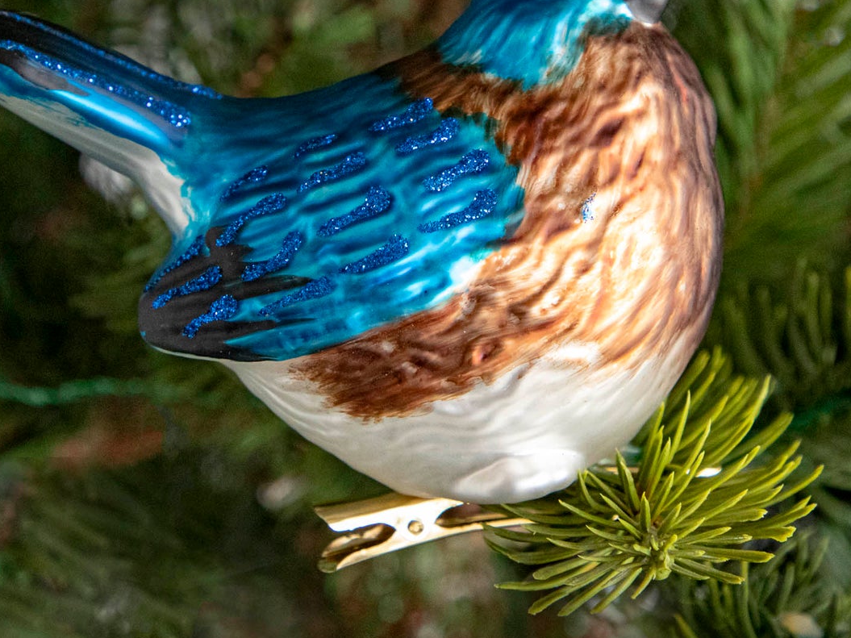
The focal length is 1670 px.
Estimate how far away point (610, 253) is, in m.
0.202
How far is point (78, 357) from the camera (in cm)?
29.3
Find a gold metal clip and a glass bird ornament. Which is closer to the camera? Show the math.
Gold metal clip: at (395, 527), depth ≈ 22.7 cm
Glass bird ornament: at (427, 218), depth ≈ 20.3 cm
Depths: 20.3 < 22.7
Closer: glass bird ornament
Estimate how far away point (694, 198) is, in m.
0.210
